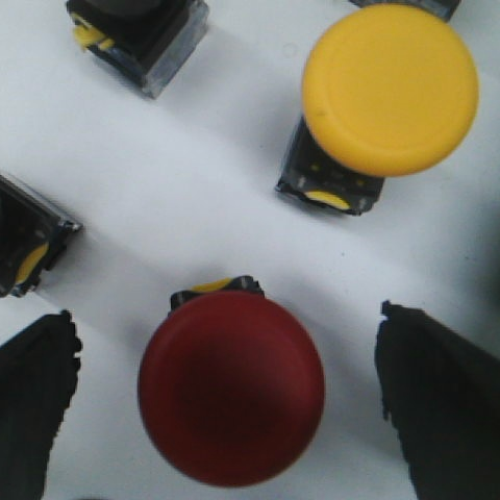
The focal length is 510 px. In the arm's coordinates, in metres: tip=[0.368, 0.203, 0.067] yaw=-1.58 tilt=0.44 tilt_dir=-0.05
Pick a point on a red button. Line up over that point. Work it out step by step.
Red button: at (232, 377)
Spot straight below the gripper: (224, 374)
Error right in the picture ≈ 0.001 m
Error up in the picture ≈ 0.002 m
Picture right, in the arm's axes = (cos(yaw), sin(yaw)) = (cos(-1.58), sin(-1.58)) = (-0.009, -1.000)
Picture up, in the arm's axes = (-sin(yaw), cos(yaw)) = (1.000, -0.009)
Move = error right * picture right + error up * picture up = 0.001 * (-0.009, -1.000) + 0.002 * (1.000, -0.009) = (0.002, -0.001) m
New position = tip + move = (0.368, 0.203) + (0.002, -0.001) = (0.370, 0.202) m
Length of the move = sqrt(0.002^2 + (-0.001)^2) = 0.002 m
Lined up to begin with (within 0.02 m)? 0.002 < 0.02, so yes
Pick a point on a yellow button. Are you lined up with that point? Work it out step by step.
Yellow button: at (390, 93)
Spot straight below the gripper: (224, 374)
Error right in the picture ≈ 0.033 m
Error up in the picture ≈ 0.063 m
Picture right, in the arm's axes = (cos(yaw), sin(yaw)) = (cos(-1.58), sin(-1.58)) = (-0.009, -1.000)
Picture up, in the arm's axes = (-sin(yaw), cos(yaw)) = (1.000, -0.009)
Move = error right * picture right + error up * picture up = 0.033 * (-0.009, -1.000) + 0.063 * (1.000, -0.009) = (0.063, -0.034) m
New position = tip + move = (0.368, 0.203) + (0.063, -0.034) = (0.431, 0.169) m
Length of the move = sqrt(0.063^2 + (-0.034)^2) = 0.072 m
Lined up (within 0.02 m)? 0.072 >= 0.02, so no
